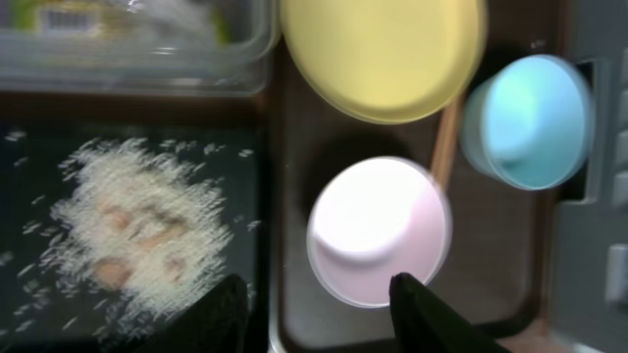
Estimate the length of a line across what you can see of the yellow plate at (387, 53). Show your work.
Actual size: about 17.0 cm
Edge pixels: (294, 61), (478, 61)
Size in the image = 478 - 294 = 184 px
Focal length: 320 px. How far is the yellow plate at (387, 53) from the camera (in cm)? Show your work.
Depth = focal length * actual size / size in the image = 320 * 17.0 / 184 = 29.6 cm
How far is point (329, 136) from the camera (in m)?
0.286
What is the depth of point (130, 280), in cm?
24.8
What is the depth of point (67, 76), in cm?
22.6
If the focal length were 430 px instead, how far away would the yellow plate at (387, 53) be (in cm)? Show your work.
Depth = focal length * actual size / size in the image = 430 * 17.0 / 184 = 39.7 cm
